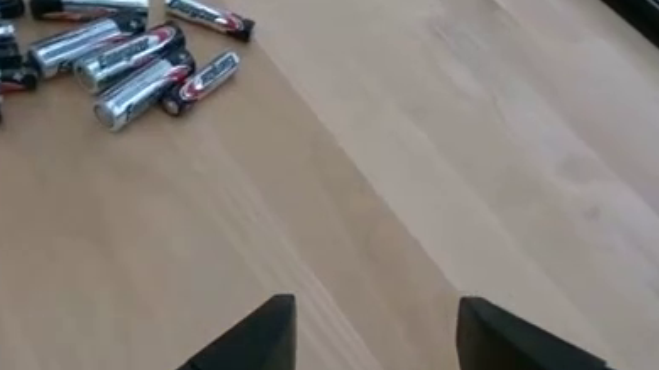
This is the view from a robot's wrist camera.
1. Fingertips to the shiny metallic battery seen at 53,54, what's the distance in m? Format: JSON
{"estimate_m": 0.182}
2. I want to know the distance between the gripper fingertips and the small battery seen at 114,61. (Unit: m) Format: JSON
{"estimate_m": 0.171}
